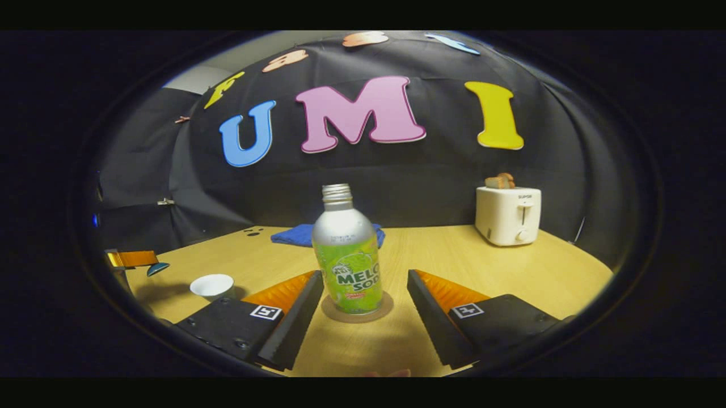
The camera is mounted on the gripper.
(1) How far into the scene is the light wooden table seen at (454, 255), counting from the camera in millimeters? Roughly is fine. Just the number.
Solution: 313
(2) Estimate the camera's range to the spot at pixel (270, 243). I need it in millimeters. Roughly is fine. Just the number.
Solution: 474
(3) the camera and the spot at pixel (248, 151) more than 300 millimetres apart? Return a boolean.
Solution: True
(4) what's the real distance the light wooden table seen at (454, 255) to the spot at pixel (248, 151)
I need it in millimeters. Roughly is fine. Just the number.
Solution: 751
